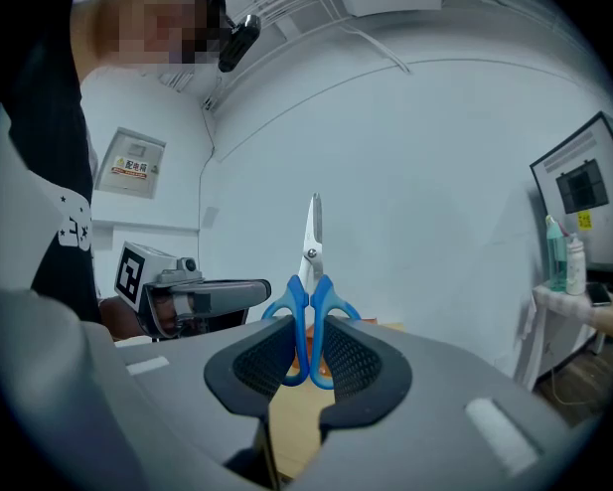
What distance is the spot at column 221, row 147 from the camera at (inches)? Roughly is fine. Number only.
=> 48
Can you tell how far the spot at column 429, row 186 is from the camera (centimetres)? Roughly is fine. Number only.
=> 50
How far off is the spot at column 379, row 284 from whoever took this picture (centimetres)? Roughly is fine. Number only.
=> 60
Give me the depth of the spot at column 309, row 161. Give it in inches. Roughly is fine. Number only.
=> 30
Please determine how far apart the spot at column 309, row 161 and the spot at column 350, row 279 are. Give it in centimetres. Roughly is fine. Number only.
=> 66
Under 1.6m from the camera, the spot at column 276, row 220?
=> yes
